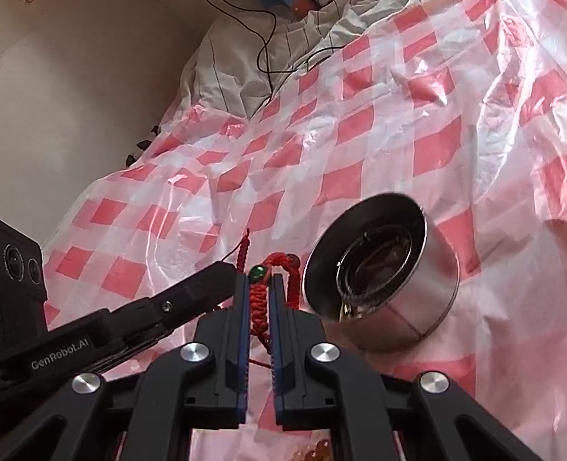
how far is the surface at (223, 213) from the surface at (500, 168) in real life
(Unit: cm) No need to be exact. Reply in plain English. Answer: The surface at (223, 213) lies at a distance from the surface at (500, 168) of about 39cm.
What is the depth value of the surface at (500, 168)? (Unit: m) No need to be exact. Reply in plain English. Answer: The range from the camera to the surface at (500, 168) is 0.20m.
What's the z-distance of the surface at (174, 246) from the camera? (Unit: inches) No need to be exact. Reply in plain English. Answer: In camera coordinates, the surface at (174, 246) has a depth of 19in.
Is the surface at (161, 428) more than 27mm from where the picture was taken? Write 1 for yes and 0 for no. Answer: 1
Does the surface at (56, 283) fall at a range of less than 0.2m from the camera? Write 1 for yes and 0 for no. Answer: 0
